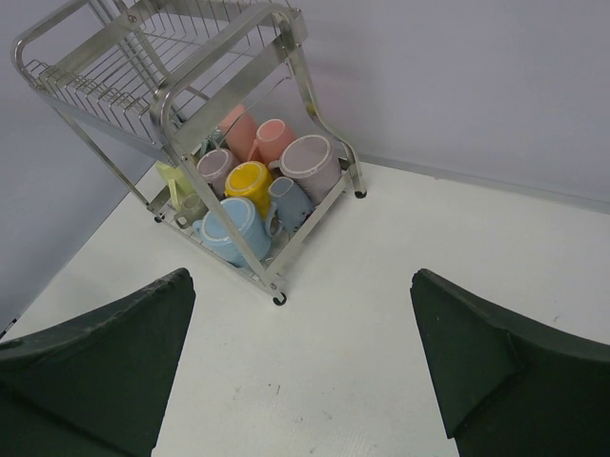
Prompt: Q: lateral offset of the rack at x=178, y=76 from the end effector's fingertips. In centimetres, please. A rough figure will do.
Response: It comes to 11 centimetres left.

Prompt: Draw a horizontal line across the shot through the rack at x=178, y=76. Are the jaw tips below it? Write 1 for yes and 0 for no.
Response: 1.

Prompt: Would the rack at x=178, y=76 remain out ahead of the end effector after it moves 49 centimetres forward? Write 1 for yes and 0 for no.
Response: 0

